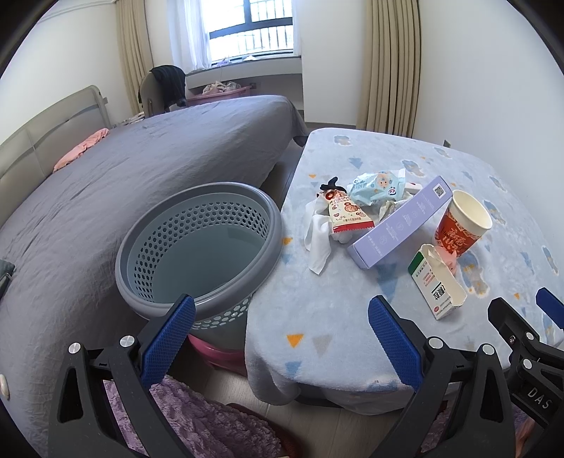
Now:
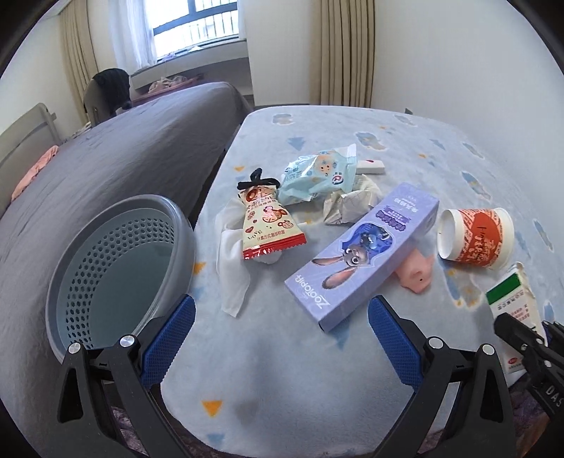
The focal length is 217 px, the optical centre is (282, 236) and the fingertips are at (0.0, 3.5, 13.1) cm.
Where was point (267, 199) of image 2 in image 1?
[345, 198]
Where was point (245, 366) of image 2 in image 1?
[324, 309]
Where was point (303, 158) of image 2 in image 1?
[367, 174]
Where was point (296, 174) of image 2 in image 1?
[363, 185]
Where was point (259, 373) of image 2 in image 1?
[334, 315]
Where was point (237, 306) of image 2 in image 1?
[320, 267]
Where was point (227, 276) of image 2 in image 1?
[318, 244]
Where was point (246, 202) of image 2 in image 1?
[326, 199]
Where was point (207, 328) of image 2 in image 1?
[296, 281]
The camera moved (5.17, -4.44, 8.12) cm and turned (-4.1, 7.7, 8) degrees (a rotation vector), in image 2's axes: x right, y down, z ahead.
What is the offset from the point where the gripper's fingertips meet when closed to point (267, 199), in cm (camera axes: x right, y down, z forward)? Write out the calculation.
In image 1: (345, 198)
Lens distortion: too large to triangulate
Estimated depth ≈ 20.2 cm
Right of the camera = (x - centre x) · depth / focal length = (267 - 282) · 20.2 / 217 = -1.4 cm
Down from the camera = (y - centre y) · depth / focal length = (199 - 236) · 20.2 / 217 = -3.4 cm
From the fingertips = (right, down, depth) - fingertips = (-1.4, -3.4, 20.2) - (0.0, 3.5, 13.1) = (-1.4, -6.9, 7.1) cm
Between the fingers? no
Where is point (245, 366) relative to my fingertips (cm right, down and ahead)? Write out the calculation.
In image 1: (324, 309)
Lens distortion: too large to triangulate
Estimated depth ≈ 14.4 cm
Right of the camera ≈ -2.9 cm
Down from the camera ≈ 10.1 cm
From the fingertips = (right, down, depth) - fingertips = (-2.9, 10.1, 14.4) - (0.0, 3.5, 13.1) = (-2.9, 6.6, 1.3) cm
Between the fingers? no
